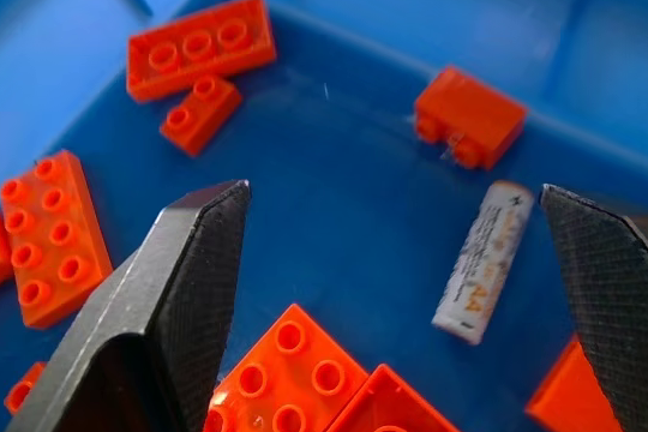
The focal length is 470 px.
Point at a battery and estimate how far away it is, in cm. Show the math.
Location: (480, 271)
Endpoints: (455, 334), (516, 184)
Apparent size = √((516 - 455)² + (334 - 184)²) = 162 px
Actual size ≈ 4.9 cm
Depth = focal length · actual size / apparent size = 470 · 4.9 / 162 = 14.2 cm
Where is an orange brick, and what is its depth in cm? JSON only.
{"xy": [59, 258], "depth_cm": 16.3}
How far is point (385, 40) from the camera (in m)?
0.17
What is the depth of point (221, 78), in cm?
19.1
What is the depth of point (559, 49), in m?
0.13
